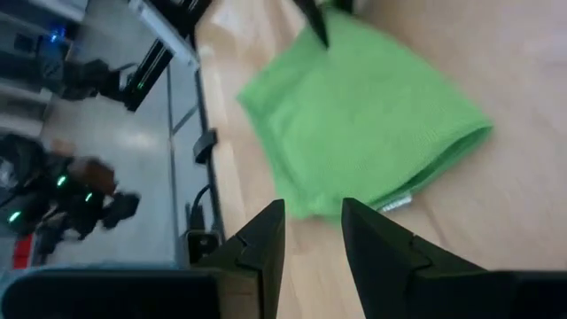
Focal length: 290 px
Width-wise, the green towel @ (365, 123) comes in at 177 millimeters.
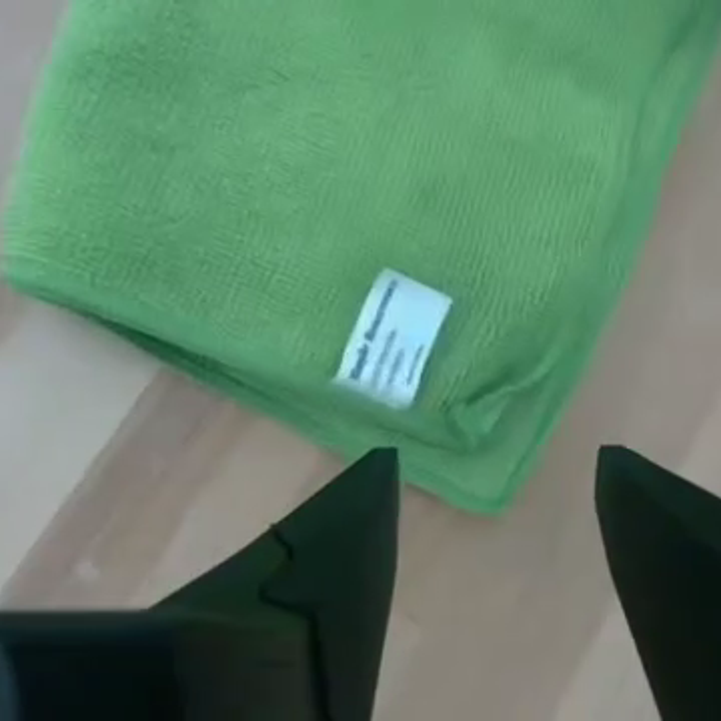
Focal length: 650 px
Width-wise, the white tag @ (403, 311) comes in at 19 millimeters.
